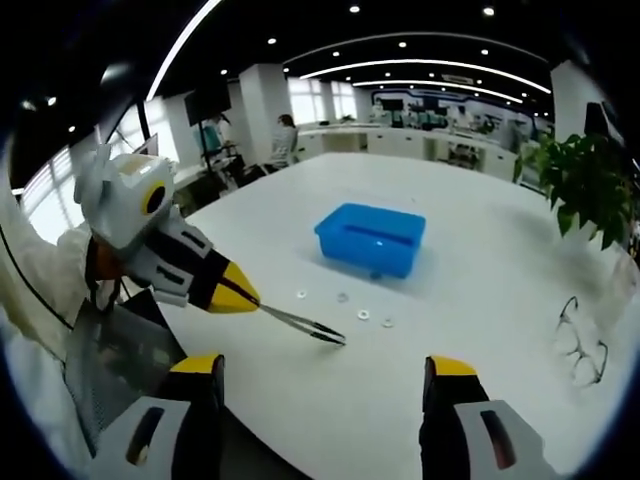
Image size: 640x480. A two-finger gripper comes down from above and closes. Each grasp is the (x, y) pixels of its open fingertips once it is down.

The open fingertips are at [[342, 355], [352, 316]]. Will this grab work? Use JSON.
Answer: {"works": false, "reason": "misses"}

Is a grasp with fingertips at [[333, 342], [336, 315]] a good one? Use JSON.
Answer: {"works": false, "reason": "slips"}

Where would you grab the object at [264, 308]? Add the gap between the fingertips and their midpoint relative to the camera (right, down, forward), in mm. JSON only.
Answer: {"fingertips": [[300, 342], [309, 316]], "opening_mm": 40, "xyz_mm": [-23, 93, 256]}

